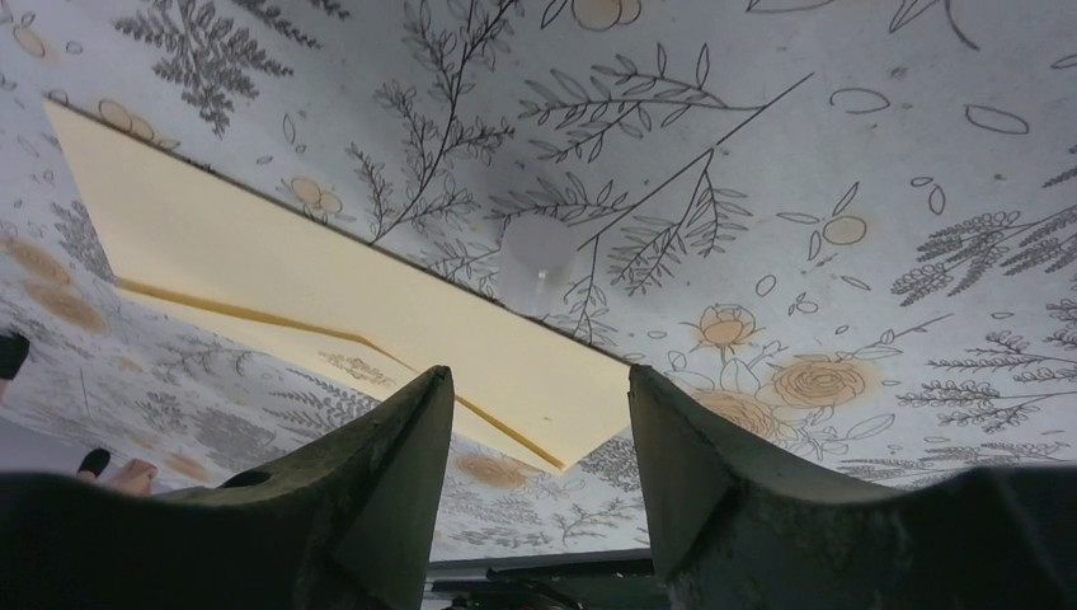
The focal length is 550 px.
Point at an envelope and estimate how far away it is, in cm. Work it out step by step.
Pixel: (318, 292)
Edge pixels: (81, 195), (610, 438)
Span in pixels = √((610 - 81)² + (438 - 195)²) = 582 px
True span ≈ 22.1 cm
Distance = focal length · true span / span in pixels = 550 · 22.1 / 582 = 20.9 cm
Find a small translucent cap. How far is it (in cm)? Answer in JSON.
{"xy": [534, 263], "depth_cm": 16.3}
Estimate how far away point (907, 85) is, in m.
0.10
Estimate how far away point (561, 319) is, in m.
0.18
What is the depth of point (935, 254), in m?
0.13
